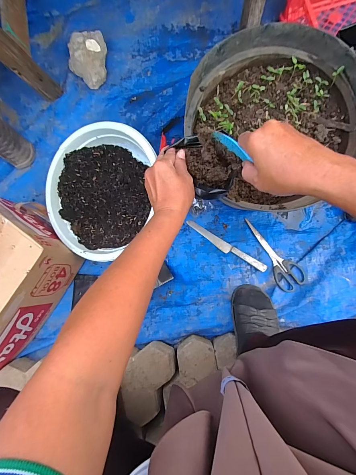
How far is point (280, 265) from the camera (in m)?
0.608
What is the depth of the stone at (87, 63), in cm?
67.5
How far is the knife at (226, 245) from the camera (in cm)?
62.1
